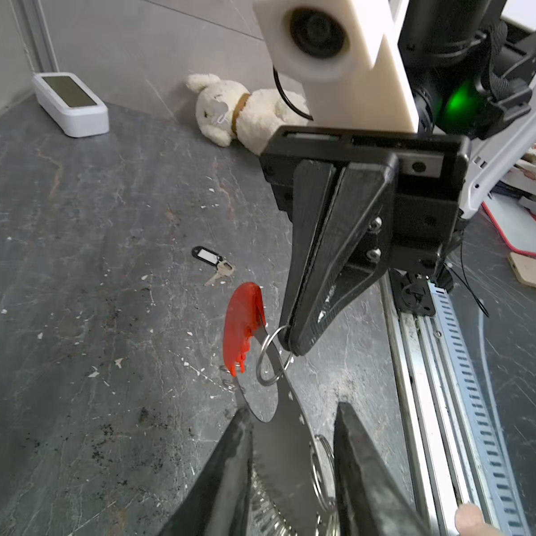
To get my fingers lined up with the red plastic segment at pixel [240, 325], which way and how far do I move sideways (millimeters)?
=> 27 mm to the left
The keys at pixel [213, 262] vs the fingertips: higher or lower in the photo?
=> higher
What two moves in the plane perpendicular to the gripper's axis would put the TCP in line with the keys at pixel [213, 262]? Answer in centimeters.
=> 11.8 cm to the left, 12.8 cm down
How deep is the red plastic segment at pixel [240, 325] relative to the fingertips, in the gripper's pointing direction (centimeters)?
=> roughly 6.6 cm
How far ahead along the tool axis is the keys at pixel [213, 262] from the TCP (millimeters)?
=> roughly 343 mm
